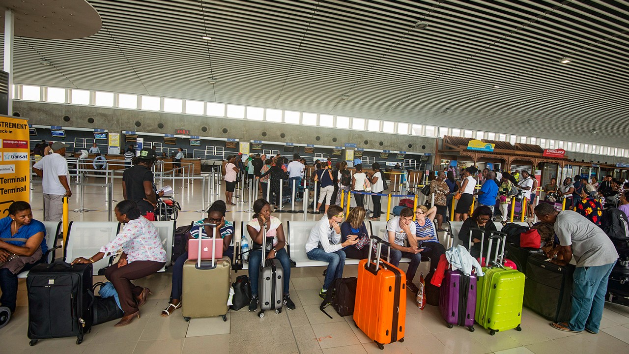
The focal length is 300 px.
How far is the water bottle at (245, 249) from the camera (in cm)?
361.5
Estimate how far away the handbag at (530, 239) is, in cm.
399.0
